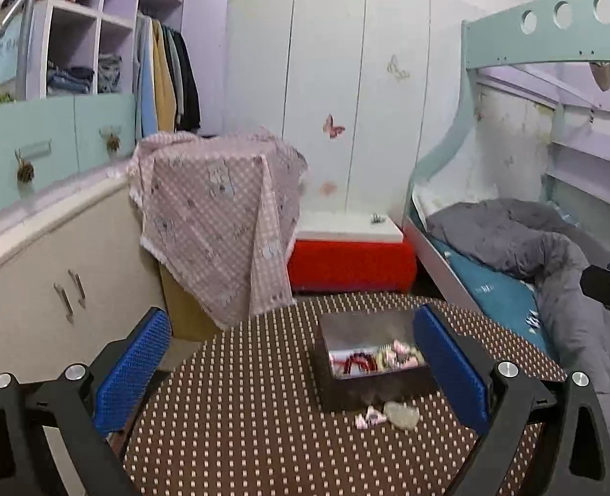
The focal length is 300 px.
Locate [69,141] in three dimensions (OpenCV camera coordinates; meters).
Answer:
(-0.655, -0.285, 0.612)

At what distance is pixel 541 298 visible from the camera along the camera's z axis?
0.861 meters

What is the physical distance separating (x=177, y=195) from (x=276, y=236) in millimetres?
367

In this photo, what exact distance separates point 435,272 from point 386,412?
1.181 metres

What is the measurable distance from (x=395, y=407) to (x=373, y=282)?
1304 millimetres

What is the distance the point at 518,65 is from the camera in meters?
0.903

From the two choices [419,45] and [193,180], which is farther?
[419,45]

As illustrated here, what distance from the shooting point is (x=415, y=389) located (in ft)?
0.942

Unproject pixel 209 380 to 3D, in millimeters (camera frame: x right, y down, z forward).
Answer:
(-106, 154, 309)

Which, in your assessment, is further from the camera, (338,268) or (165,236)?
(338,268)

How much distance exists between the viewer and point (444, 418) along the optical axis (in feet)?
0.889

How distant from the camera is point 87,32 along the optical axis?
576mm

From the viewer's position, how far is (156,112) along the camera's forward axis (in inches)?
39.02

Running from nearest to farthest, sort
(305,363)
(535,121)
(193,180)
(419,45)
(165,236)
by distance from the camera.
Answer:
(305,363) → (193,180) → (165,236) → (419,45) → (535,121)

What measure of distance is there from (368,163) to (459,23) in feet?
3.528

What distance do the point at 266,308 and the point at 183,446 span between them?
76.4 cm

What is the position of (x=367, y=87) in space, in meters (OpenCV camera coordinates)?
(0.345, -0.853, 1.433)

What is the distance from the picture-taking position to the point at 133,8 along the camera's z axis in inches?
28.73

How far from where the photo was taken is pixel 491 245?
3.775ft

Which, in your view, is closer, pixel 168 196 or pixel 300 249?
pixel 168 196

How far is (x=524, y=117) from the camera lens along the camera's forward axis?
1460mm

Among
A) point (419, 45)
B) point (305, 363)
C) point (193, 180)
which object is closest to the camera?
point (305, 363)

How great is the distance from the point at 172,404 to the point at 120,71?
1.156 metres
